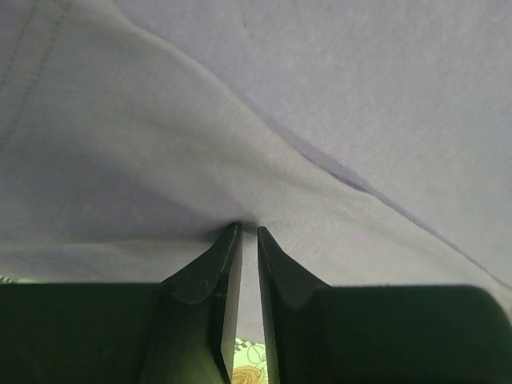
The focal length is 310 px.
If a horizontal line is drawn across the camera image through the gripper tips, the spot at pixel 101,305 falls below it.
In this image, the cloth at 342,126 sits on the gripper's right.
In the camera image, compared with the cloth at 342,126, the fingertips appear lower.
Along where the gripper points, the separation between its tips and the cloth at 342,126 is 2.9 centimetres.
